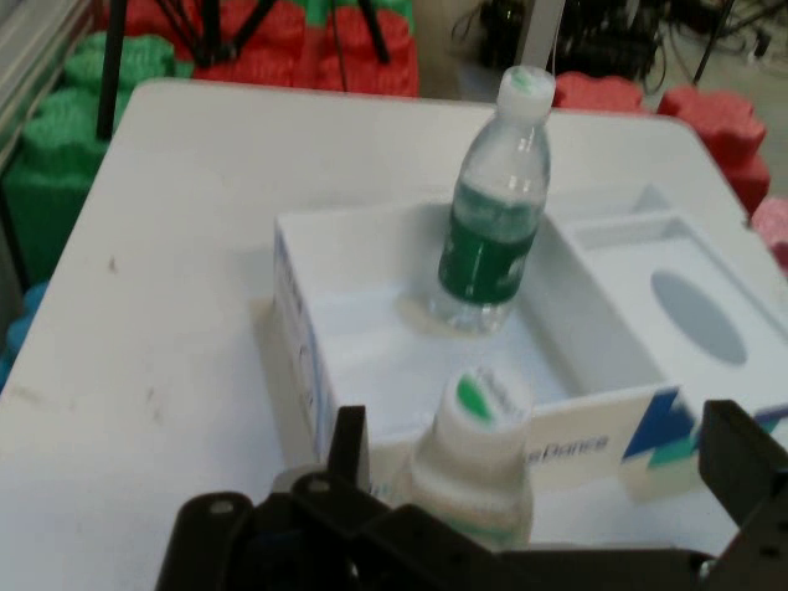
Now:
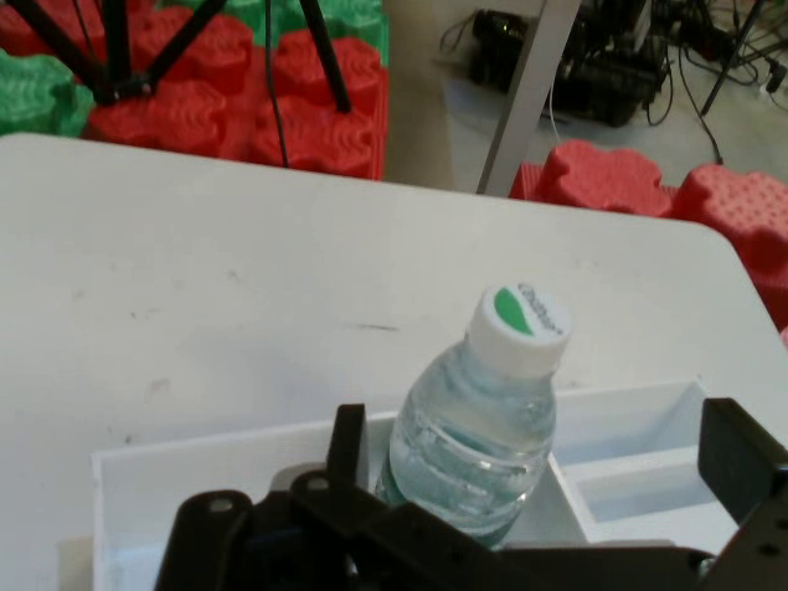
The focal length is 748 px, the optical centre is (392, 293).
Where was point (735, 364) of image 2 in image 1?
[693, 203]
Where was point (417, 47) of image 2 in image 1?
[430, 39]
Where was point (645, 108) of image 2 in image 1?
[642, 79]
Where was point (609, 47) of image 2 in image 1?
[605, 24]
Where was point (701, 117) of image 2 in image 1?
[694, 83]
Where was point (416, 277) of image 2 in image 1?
[455, 158]
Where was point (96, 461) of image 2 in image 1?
[280, 218]
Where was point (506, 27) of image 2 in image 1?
[510, 13]
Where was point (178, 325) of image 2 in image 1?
[293, 189]
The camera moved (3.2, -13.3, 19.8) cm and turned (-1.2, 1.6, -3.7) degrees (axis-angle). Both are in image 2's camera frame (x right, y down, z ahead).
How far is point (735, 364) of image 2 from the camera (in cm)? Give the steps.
In image 1: (693, 203)
Lens distortion: small
With the camera's turn undone = (693, 203) rotated by (1.2, -1.6, 3.7) degrees = (675, 207)
Shift in y = 207 - 364 = -157 px
Pixels from centre = 207 - 293 = -86 px
Depth = (focal length · move down - pixels from centre · move ahead) / shift = (748 · (-13.3) - (-86) · 19.8) / (-157) = (-9948.4 - (-1702.8)) / (-157) = -8245.6 / (-157) = 52.5 cm
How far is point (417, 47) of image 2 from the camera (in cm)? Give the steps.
In image 1: (430, 39)
Lens distortion: small
With the camera's turn undone = (430, 39) rotated by (1.2, -1.6, 3.7) degrees = (426, 24)
Shift in y = 24 - 47 = -23 px
Pixels from centre = 24 - 293 = -269 px
Depth = (focal length · move down - pixels from centre · move ahead) / shift = (748 · (-13.3) - (-269) · 19.8) / (-23) = (-9948.4 - (-5326.2)) / (-23) = -4622.2 / (-23) = 201.0 cm
